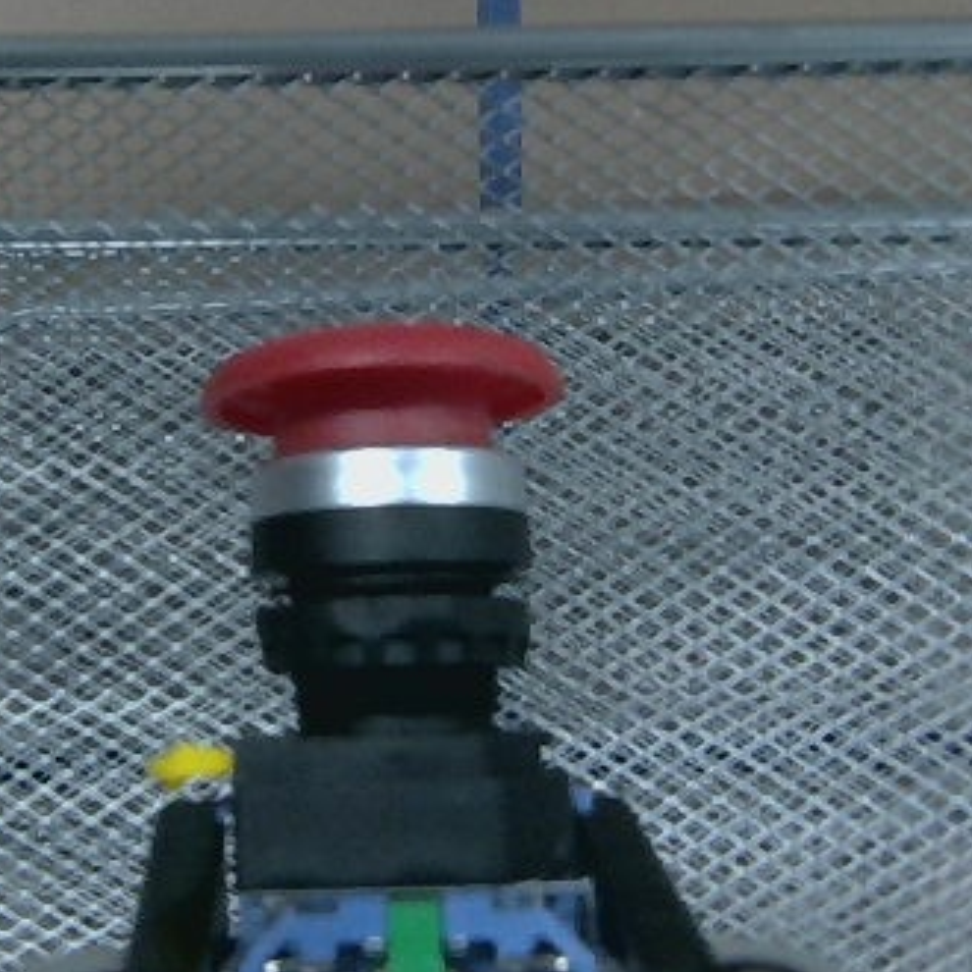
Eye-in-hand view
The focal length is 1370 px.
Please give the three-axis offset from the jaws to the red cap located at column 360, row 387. Left by 0.4 centimeters; up by 5.7 centimeters; forward by 1.0 centimeters.
